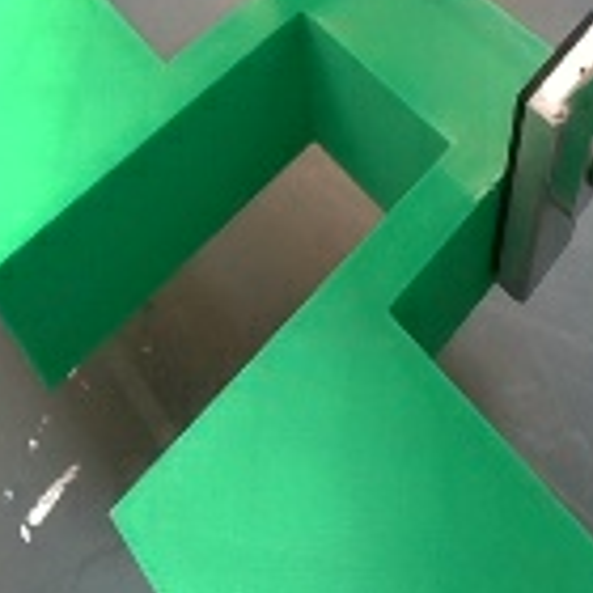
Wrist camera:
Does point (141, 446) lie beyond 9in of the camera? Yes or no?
No

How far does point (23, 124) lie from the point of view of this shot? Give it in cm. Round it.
About 14cm.

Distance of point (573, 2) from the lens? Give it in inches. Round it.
Roughly 9in.

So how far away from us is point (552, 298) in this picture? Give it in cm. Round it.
Point (552, 298) sits about 18cm away.

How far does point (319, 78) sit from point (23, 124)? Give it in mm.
65mm

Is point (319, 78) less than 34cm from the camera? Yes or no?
Yes

